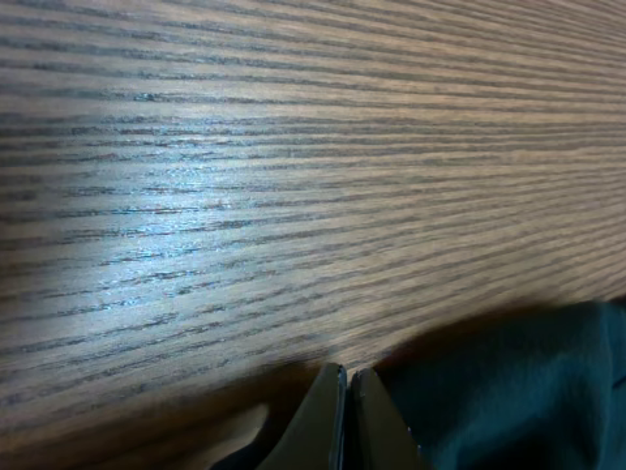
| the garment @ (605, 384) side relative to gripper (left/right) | right |
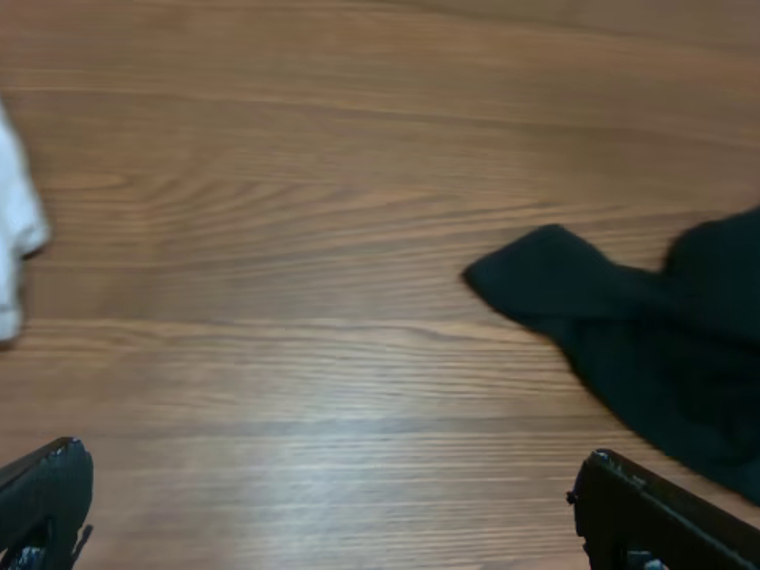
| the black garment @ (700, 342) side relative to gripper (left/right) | right |
